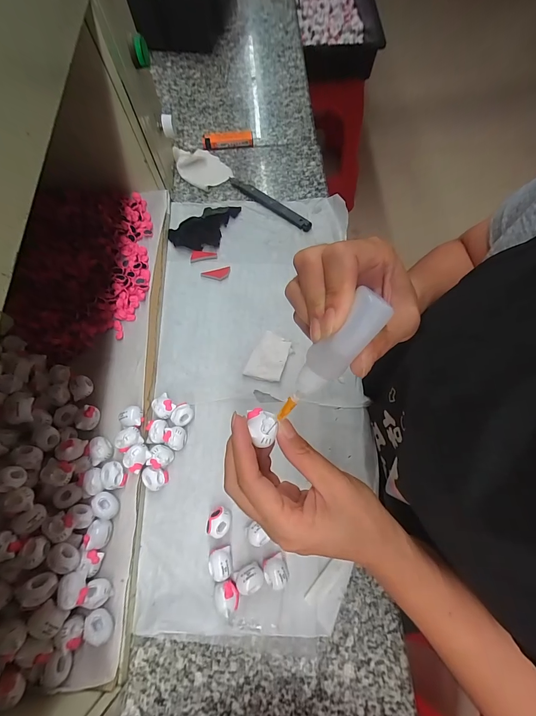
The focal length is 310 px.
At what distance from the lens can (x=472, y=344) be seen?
203 millimetres

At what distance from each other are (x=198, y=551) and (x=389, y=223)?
195.7 centimetres

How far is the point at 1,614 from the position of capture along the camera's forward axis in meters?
0.251

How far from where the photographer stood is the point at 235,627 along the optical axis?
28.1 centimetres

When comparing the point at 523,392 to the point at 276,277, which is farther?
the point at 276,277

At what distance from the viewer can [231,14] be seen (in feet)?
2.020

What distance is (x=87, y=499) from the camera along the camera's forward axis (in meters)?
0.304

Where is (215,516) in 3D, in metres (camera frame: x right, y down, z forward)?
(-0.051, 0.151, 0.300)

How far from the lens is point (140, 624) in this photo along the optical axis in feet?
0.922

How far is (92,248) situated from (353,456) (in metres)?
0.403

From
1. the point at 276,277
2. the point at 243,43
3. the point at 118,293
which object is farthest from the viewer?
the point at 243,43

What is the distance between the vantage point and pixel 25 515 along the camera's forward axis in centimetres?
26.8

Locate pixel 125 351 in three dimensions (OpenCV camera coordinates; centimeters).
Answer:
(-16.8, -0.8, 36.7)

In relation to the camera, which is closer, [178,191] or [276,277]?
[276,277]

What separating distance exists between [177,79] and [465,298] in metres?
0.655

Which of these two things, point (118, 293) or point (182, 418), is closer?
point (182, 418)

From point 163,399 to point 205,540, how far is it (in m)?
0.148

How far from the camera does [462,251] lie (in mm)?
320

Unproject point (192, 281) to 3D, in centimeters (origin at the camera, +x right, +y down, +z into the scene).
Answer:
(-10.0, -10.0, 41.1)

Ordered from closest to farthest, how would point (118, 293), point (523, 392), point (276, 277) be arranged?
point (523, 392)
point (118, 293)
point (276, 277)

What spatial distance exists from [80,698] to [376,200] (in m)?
1.924

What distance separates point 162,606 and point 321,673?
0.498 feet

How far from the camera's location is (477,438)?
0.607 feet
